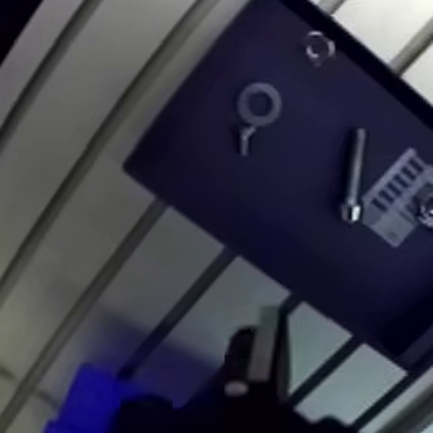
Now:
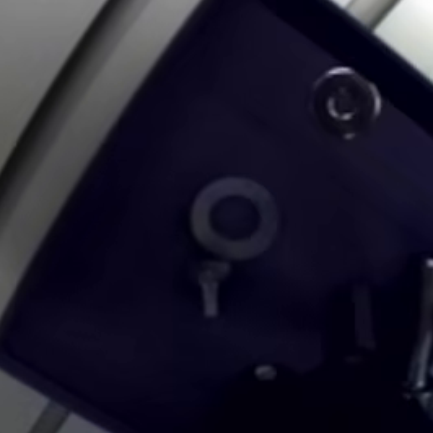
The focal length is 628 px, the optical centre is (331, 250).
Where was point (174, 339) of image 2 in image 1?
[222, 172]
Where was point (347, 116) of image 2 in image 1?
[316, 55]
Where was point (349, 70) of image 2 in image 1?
[320, 33]
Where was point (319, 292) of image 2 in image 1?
[301, 148]
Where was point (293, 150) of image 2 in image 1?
[290, 72]
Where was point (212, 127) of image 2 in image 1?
[251, 59]
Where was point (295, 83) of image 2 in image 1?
[293, 39]
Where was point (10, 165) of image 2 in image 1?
[139, 75]
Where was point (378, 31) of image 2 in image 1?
[334, 15]
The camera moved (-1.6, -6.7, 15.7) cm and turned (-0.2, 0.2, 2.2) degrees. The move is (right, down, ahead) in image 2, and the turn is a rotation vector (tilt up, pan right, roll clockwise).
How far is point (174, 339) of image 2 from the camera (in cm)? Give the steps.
Same point in image 1: (222, 172)
Lens distortion: small
Corrected for the turn = (222, 172) rotated by (0.2, -0.2, -2.2) degrees = (217, 174)
Parallax in y = 174 - 339 = -165 px
Pixels from centre = 174 - 250 = -76 px
Depth = (focal length * move down - pixels from centre * move ahead) / parallax = (628 * (-6.7) - (-76) * 15.7) / (-165) = (-4207.6 - (-1193.2)) / (-165) = -3014.4 / (-165) = 18.3 cm
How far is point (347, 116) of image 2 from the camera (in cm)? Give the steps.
Same point in image 1: (316, 55)
Lens distortion: too large to triangulate
Depth by eye ≈ 15.6 cm
